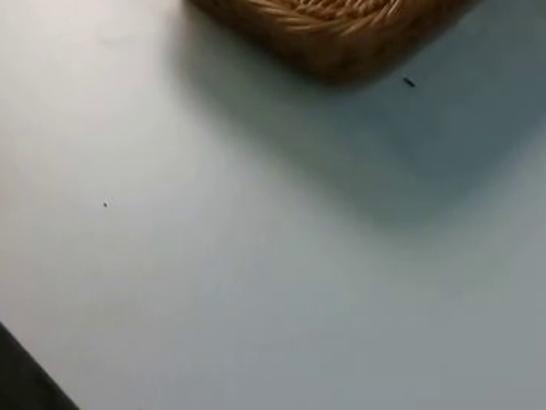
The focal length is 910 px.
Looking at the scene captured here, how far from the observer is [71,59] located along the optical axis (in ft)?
1.770

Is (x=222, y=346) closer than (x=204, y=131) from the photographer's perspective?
Yes

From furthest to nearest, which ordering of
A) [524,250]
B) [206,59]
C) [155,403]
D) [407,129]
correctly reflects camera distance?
[206,59], [407,129], [524,250], [155,403]

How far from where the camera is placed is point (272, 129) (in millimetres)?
497

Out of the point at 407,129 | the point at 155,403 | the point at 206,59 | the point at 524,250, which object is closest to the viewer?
the point at 155,403

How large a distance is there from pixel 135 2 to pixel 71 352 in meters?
0.235

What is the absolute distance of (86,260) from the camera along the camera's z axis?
1.491 feet

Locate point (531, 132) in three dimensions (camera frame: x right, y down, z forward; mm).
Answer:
(137, -38, 483)

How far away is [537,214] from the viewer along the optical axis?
0.451 m

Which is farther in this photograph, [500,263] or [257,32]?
[257,32]

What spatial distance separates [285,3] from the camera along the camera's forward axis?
0.455 meters

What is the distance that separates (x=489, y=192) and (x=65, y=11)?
0.904 feet

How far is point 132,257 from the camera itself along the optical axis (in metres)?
0.454

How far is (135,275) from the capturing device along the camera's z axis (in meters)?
0.447

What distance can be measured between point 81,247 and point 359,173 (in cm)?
14.5

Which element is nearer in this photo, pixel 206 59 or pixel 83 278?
pixel 83 278

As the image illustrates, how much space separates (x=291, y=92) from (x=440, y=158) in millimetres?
93

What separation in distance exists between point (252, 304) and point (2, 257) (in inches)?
5.04

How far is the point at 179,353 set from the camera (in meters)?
0.419

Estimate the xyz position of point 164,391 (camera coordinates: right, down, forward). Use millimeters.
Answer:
(-49, 84, 408)

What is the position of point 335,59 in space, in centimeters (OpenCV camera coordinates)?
(3.3, -7.5, 48.2)

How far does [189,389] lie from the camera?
16.05 inches

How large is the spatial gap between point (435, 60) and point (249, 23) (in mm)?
106
